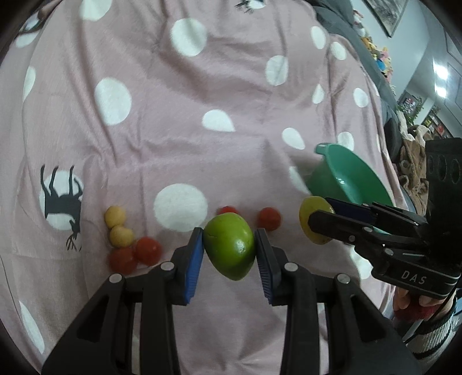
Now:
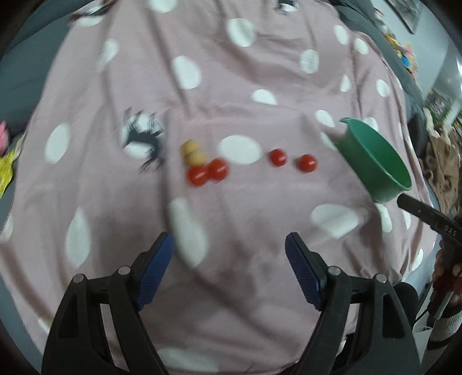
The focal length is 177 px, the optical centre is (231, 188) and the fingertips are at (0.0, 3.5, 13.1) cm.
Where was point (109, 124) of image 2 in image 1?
[30, 185]
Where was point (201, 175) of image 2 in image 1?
[126, 260]
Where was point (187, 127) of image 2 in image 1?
[111, 181]
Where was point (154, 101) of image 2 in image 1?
[72, 149]
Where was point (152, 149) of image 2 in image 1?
[72, 220]
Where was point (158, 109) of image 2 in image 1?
[76, 161]
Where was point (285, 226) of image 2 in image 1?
[237, 323]
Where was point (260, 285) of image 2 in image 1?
out of view
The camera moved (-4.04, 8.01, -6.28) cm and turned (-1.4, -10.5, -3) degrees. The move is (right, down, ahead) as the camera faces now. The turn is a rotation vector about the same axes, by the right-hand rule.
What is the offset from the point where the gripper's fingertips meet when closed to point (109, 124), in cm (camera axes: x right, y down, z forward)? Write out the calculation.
In image 1: (30, 185)
Lens distortion: too large to triangulate
Depth by eye ≈ 20.9 cm
Right of the camera ≈ -18.6 cm
Down from the camera ≈ -9.8 cm
From the fingertips = (right, down, depth) - fingertips = (-18.6, -9.8, 20.9) - (0.0, 3.5, 13.1) = (-18.6, -13.3, 7.8) cm
Is that point where the fingertips would close? no
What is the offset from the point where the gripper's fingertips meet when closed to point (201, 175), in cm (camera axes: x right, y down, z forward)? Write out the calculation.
In image 1: (126, 260)
Lens distortion: too large to triangulate
Depth by eye ≈ 21.5 cm
Right of the camera = (x - centre x) * depth / focal length = (201 - 231) * 21.5 / 177 = -3.6 cm
Down from the camera = (y - centre y) * depth / focal length = (175 - 188) * 21.5 / 177 = -1.6 cm
From the fingertips = (right, down, depth) - fingertips = (-3.6, -1.6, 21.5) - (0.0, 3.5, 13.1) = (-3.6, -5.1, 8.4) cm
Is that point where the fingertips would close? no
